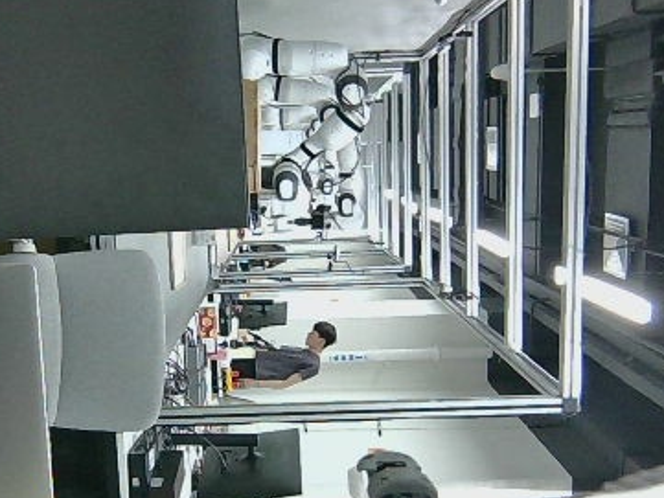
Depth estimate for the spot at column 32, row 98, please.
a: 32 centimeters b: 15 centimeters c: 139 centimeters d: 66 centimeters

d

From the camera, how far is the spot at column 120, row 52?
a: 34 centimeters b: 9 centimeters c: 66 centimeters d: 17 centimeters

c

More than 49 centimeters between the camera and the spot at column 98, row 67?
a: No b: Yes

b

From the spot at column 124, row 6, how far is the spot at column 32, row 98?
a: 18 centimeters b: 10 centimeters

b

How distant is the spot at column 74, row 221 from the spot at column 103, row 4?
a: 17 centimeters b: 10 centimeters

a

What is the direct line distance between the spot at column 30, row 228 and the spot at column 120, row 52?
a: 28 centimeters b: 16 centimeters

b

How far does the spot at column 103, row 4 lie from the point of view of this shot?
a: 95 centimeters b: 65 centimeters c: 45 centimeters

b

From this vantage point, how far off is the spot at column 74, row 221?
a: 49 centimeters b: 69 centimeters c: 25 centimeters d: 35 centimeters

b

